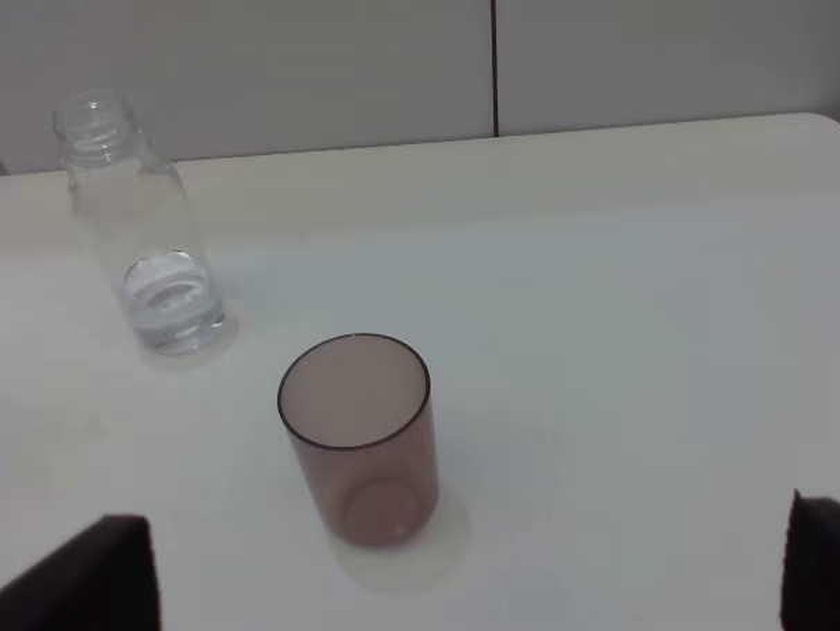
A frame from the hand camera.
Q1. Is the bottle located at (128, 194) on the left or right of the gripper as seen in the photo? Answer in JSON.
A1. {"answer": "left"}

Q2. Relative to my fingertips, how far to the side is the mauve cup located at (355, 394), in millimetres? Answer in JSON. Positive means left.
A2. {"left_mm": 40}

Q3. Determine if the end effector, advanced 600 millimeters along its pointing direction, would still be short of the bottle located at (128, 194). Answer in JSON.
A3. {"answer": false}

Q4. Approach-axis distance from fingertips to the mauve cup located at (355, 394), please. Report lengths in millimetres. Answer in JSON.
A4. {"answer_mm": 280}

